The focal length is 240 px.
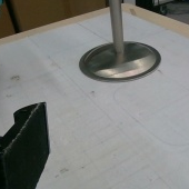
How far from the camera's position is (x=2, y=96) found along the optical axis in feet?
1.314

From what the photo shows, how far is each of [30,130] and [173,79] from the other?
12.97 inches

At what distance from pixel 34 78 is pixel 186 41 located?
300 mm

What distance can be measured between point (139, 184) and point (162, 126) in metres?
0.090

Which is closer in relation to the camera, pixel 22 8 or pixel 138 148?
pixel 138 148

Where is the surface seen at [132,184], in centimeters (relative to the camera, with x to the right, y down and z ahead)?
(3.9, 9.1, 23.6)

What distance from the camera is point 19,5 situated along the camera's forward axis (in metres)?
1.761

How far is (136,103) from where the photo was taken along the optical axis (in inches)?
13.35

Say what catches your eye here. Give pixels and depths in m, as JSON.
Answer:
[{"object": "stand", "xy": [120, 60], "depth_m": 0.432}]

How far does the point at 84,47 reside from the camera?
1.676ft

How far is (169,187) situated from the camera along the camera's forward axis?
0.228 meters

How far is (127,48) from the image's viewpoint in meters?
0.465

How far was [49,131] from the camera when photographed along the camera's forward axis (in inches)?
12.41

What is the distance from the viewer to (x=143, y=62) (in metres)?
0.420

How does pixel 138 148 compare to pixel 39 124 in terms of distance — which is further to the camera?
pixel 138 148

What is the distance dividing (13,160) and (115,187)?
0.188m

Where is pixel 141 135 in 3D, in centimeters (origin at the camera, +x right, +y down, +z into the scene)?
(5.8, 4.9, 28.9)

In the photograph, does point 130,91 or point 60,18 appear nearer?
point 130,91
